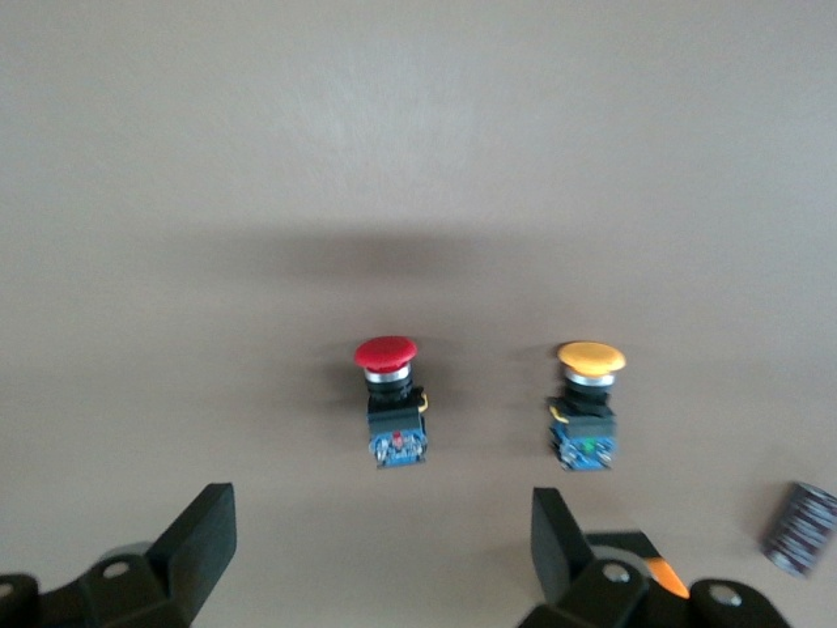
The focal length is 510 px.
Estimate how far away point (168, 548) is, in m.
0.115
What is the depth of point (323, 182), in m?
0.303
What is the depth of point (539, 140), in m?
0.303
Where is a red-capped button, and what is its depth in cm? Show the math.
Position in the image: (385, 353)
Opposite edges: (355, 354), (415, 354)
Span in pixels = 415 - 355 = 60 px
True span ~ 3.7 cm
Depth = focal length * true span / span in pixels = 510 * 3.7 / 60 = 31.4 cm
